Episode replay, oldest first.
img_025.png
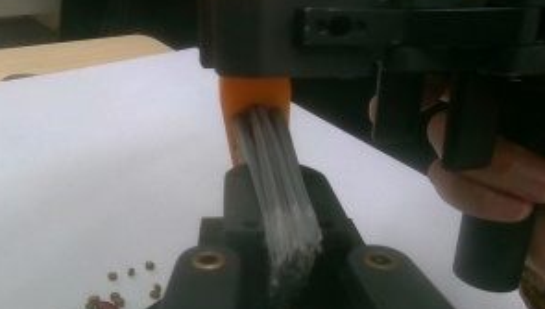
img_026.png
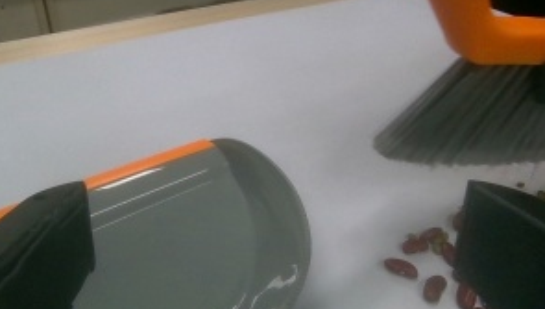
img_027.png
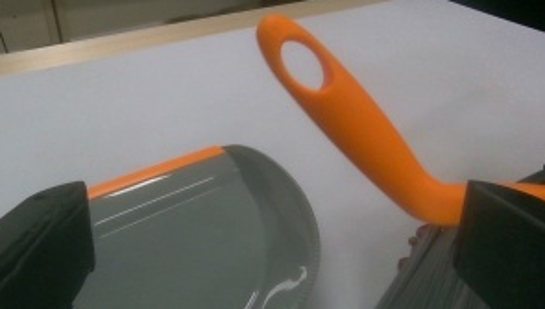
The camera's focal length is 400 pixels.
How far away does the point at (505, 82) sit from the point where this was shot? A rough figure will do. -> The point at (505, 82) has a depth from the camera of 18 inches.
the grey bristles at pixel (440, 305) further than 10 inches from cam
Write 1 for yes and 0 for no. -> 0
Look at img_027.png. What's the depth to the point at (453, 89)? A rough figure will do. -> The point at (453, 89) sits 16 inches from the camera.
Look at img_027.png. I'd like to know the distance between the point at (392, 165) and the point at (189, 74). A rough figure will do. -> The Euclidean distance from the point at (392, 165) to the point at (189, 74) measures 10 inches.
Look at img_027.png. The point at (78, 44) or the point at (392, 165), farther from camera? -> Between the point at (392, 165) and the point at (78, 44), the one that lies farther from the camera is the point at (78, 44).
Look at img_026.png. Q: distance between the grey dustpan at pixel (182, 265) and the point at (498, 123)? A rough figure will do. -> The point at (498, 123) lies at a distance from the grey dustpan at pixel (182, 265) of about 7 inches.
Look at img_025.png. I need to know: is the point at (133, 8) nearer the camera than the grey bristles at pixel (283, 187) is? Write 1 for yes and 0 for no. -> 0
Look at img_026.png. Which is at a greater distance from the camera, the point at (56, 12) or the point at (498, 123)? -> As for the point at (56, 12) and the point at (498, 123), the farther away is the point at (56, 12).
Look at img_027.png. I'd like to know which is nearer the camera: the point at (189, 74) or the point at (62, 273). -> Of the point at (189, 74) and the point at (62, 273), the shallower in depth is the point at (62, 273).
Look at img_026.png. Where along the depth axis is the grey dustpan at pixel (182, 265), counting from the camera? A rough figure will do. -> The range from the camera to the grey dustpan at pixel (182, 265) is 8 inches.
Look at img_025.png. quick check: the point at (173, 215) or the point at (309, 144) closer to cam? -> Between the point at (173, 215) and the point at (309, 144), the one more in the foreground is the point at (173, 215).
